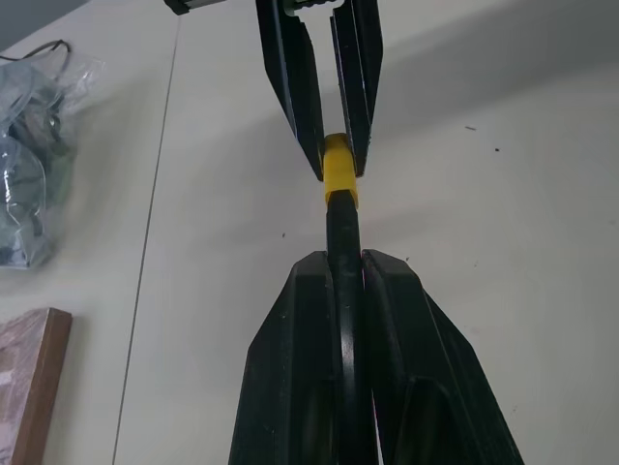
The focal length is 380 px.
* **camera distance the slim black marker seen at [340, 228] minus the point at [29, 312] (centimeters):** -15.3
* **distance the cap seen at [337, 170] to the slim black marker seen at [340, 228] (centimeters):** 2.5
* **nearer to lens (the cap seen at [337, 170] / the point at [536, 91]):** cap seen at [337, 170]
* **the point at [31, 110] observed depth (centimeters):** 30.4
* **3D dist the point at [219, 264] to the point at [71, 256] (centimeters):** 13.8
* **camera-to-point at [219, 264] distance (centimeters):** 22.7
